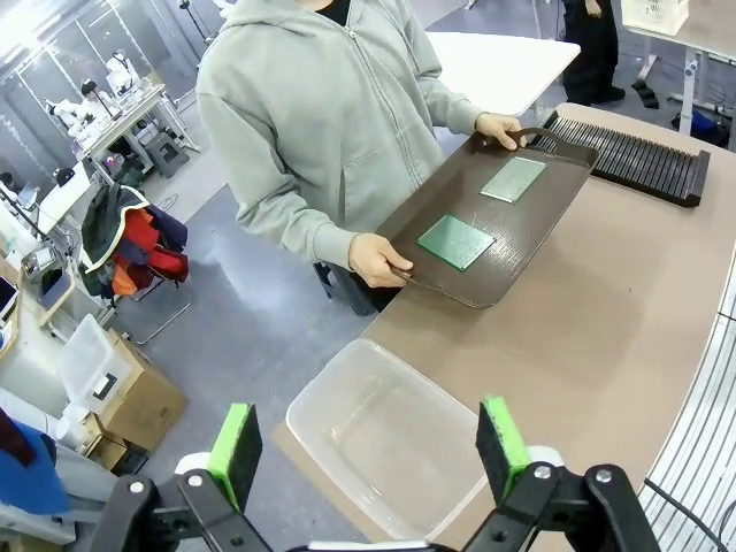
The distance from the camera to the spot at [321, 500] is 1485 mm.
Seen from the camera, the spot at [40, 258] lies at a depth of 2123 mm.
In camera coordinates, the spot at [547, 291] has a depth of 748 mm.
